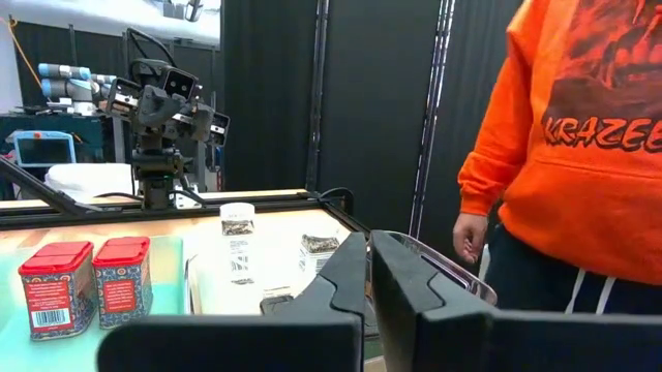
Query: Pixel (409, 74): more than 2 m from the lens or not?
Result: No.
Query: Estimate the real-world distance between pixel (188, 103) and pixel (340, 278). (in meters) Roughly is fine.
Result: Around 0.6 m.
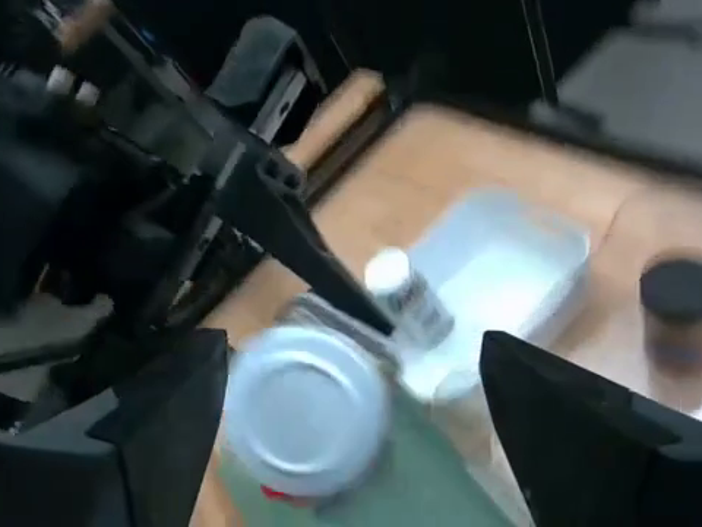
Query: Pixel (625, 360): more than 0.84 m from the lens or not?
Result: No.
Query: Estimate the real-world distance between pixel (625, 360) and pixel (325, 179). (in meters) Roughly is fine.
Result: Around 0.5 m.
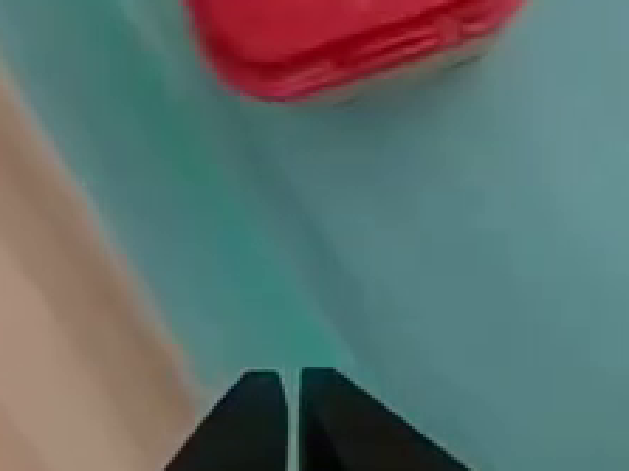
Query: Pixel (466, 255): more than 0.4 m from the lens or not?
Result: No.
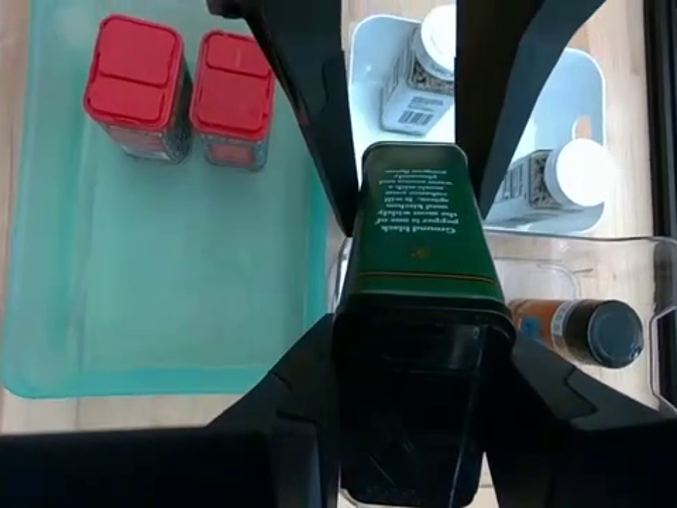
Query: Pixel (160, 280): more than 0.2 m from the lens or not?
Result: Yes.
